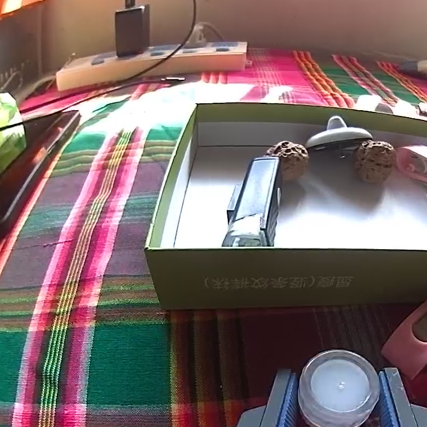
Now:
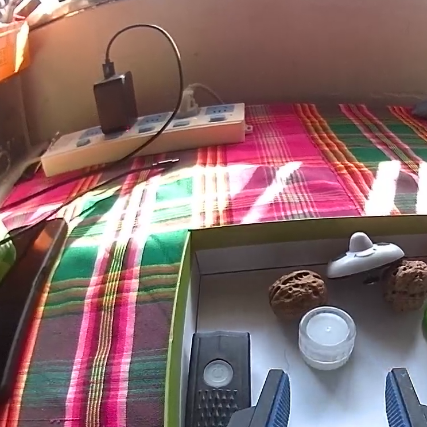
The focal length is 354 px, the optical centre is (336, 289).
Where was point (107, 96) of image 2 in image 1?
[126, 23]
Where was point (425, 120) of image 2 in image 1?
[409, 75]
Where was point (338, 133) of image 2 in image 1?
[328, 73]
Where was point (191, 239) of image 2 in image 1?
[196, 109]
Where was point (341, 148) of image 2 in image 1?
[329, 83]
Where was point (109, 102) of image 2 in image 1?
[127, 29]
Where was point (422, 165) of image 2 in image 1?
[399, 102]
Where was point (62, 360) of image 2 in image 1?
[64, 203]
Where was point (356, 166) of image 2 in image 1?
[340, 95]
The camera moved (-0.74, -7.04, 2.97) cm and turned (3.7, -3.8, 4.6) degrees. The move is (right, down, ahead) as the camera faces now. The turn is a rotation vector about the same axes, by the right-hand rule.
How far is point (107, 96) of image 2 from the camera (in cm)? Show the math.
Same point in image 1: (126, 23)
Lens distortion: too large to triangulate
Depth by eye ≈ 28.4 cm
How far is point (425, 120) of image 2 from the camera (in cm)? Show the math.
Same point in image 1: (409, 75)
Lens distortion: too large to triangulate
Depth by eye ≈ 46.3 cm
